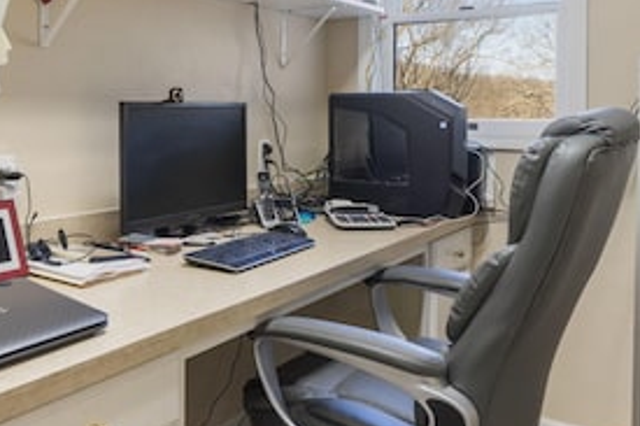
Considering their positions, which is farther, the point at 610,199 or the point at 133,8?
the point at 133,8

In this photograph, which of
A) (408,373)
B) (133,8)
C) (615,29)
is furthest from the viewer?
(615,29)

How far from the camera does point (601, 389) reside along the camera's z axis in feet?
9.30

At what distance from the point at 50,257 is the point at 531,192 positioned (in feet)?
3.47

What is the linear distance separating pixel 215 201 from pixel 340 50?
1.23m

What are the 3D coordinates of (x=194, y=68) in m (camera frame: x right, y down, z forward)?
(-0.43, -0.50, 2.31)

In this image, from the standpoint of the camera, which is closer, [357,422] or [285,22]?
[357,422]

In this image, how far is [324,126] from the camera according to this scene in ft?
10.4

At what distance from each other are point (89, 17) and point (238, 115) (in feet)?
2.02

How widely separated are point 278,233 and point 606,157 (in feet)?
3.27

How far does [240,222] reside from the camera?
232 centimetres

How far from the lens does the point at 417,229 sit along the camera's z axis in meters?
2.36

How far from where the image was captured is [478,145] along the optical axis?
279cm

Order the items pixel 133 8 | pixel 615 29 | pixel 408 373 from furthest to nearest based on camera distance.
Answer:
pixel 615 29, pixel 133 8, pixel 408 373

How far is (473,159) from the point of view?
2650mm

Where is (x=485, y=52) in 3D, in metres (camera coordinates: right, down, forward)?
(0.65, -0.67, 2.96)

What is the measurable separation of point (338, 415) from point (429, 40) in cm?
192

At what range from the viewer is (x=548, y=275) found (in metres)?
1.36

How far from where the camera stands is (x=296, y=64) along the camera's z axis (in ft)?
9.60

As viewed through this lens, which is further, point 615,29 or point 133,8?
point 615,29

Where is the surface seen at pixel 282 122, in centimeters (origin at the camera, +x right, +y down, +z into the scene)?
(-16, -38, 286)

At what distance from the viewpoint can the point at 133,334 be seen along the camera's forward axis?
1.18 m

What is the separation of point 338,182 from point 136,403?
159 centimetres
